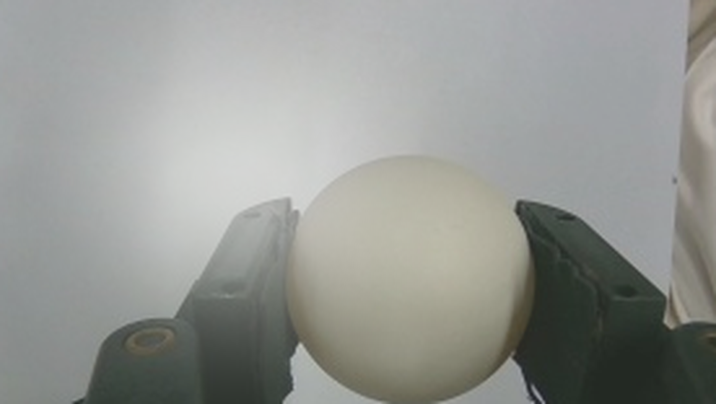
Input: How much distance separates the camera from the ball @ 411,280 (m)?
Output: Roughly 0.070 metres from the viewpoint.
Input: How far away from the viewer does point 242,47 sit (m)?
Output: Maybe 0.220 metres.
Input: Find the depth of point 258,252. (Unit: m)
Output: The depth is 0.074 metres.
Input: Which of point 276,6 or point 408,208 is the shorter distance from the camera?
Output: Point 408,208, I think.
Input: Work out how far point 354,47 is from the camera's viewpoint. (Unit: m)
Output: Its depth is about 0.225 metres.
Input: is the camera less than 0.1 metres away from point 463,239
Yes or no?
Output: yes
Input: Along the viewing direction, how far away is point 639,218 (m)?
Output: About 0.235 metres from the camera.
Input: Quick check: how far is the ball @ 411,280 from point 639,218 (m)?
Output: About 0.199 metres, straight-line.
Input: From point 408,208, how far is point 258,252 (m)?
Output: It's about 0.021 metres.
